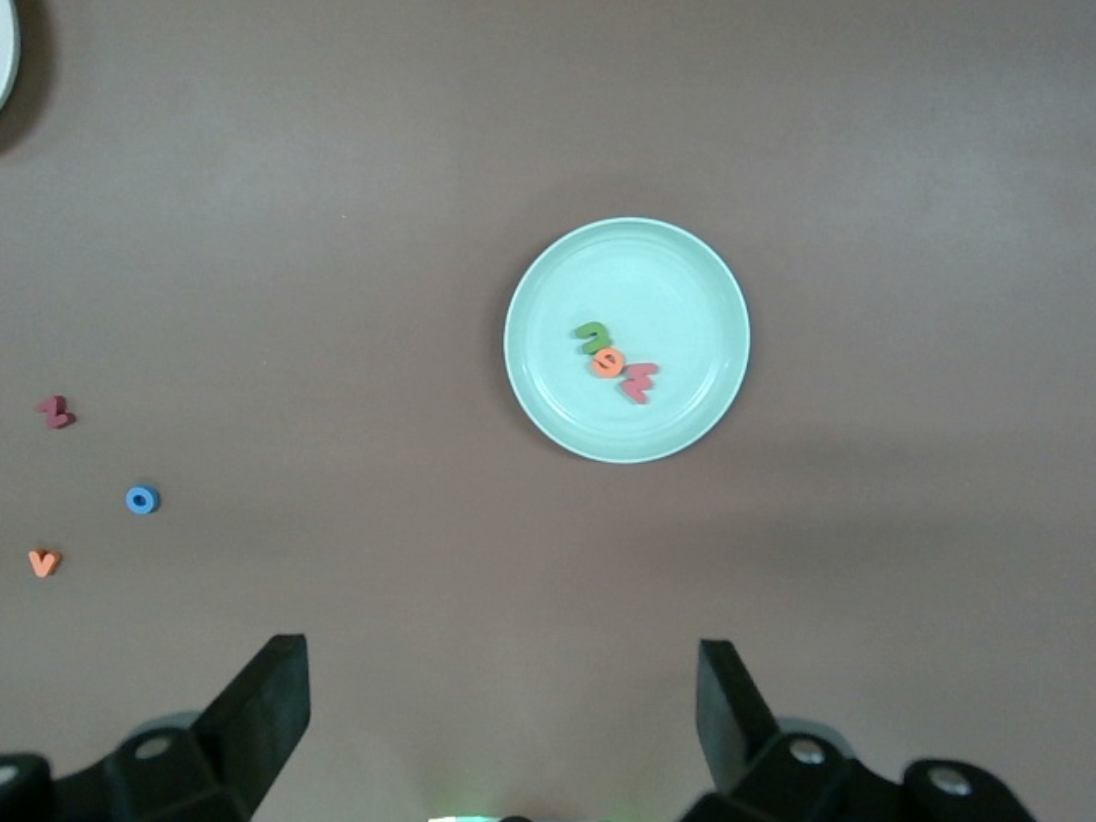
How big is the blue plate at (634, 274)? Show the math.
Physical size ≈ 19.6 cm
Opposite edges: (540, 426), (713, 253)
Size in the image = √((713 - 540)² + (426 - 253)²) = 245 px
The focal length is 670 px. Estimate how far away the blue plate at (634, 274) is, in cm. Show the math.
Distance = focal length · physical size / size in the image = 670 · 19.6 / 245 = 53.6 cm
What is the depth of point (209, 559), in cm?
60.2
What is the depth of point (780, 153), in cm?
52.8
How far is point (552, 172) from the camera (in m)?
0.53
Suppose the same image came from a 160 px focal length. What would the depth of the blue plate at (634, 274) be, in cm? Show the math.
Distance = focal length · physical size / size in the image = 160 · 19.6 / 245 = 12.8 cm
